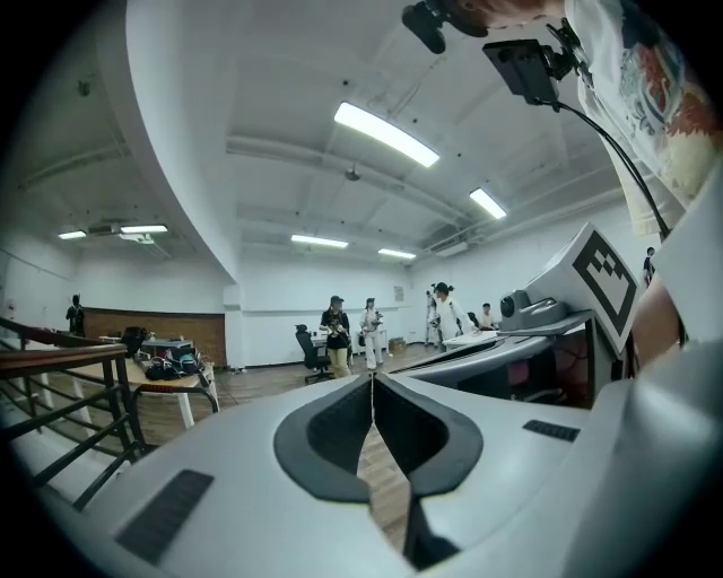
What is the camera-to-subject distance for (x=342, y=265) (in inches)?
205.41

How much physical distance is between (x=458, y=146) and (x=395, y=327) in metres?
5.277

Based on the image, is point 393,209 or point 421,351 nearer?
point 393,209

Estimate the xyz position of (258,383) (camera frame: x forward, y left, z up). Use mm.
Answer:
(2700, 2096, -1810)

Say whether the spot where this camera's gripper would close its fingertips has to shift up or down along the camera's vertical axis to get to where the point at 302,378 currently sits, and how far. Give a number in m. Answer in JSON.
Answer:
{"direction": "down", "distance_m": 1.774}

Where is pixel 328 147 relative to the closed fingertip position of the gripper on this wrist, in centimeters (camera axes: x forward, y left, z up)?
(186.5, 56.9, 204.1)

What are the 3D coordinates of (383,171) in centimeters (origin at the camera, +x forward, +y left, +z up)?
(258.0, -26.0, 200.5)

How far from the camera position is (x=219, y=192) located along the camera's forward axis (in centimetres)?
174.5

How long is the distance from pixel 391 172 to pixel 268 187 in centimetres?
219.5

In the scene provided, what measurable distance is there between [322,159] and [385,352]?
16.755ft

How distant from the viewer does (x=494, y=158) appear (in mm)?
2205

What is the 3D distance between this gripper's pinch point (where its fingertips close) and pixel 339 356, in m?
2.738

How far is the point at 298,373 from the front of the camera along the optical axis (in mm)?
3467

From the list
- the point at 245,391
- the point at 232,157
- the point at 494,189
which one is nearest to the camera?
the point at 232,157

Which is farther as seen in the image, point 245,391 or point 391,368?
point 391,368

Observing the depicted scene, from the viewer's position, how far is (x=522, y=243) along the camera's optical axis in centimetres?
325.0

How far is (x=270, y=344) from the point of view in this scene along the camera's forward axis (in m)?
3.953

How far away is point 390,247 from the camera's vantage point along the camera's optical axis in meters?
4.762

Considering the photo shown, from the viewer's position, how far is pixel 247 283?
3850 millimetres

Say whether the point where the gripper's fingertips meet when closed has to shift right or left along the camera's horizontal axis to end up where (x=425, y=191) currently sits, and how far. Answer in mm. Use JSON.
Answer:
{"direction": "right", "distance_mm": 1143}

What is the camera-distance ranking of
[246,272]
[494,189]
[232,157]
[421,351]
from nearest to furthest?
1. [232,157]
2. [494,189]
3. [246,272]
4. [421,351]

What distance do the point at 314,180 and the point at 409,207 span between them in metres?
2.079

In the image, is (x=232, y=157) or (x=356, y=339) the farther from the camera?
(x=356, y=339)

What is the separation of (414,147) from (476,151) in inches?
67.93

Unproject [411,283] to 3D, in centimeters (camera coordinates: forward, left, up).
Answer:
(635.9, -164.6, 17.7)

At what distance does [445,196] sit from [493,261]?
214.2 cm

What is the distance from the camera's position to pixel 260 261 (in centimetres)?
406.8
